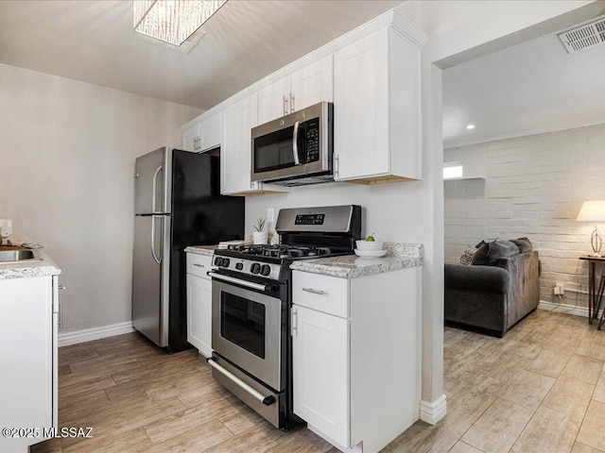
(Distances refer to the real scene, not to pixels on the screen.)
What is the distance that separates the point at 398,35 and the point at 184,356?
9.34 feet

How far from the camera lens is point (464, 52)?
1.84m

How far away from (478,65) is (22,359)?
12.2ft

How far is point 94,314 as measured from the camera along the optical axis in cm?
332

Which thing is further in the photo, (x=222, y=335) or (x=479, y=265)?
(x=479, y=265)

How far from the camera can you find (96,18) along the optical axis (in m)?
2.28

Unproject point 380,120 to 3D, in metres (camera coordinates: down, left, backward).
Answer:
(-0.57, -0.41, -1.79)

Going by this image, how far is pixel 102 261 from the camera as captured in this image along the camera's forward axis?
11.1 feet

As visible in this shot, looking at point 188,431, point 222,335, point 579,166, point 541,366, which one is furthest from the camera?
point 579,166

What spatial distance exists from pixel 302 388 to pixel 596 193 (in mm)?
4559

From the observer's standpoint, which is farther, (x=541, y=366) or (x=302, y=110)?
(x=541, y=366)

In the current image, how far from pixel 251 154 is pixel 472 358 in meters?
2.49

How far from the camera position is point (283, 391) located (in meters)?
1.81

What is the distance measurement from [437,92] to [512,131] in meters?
3.58

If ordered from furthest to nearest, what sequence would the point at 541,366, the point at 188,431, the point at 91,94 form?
1. the point at 91,94
2. the point at 541,366
3. the point at 188,431

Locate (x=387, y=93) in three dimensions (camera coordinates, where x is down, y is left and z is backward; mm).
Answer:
(-697, -444, -1773)

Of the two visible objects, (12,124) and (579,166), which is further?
(579,166)

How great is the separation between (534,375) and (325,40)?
3.00m

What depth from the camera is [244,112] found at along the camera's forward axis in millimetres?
2795

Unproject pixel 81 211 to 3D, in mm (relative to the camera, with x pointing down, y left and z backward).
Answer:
(-142, 2139, -3273)

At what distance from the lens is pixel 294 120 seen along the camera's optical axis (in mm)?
2201

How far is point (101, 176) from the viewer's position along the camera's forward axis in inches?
133

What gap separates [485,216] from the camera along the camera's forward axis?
516cm
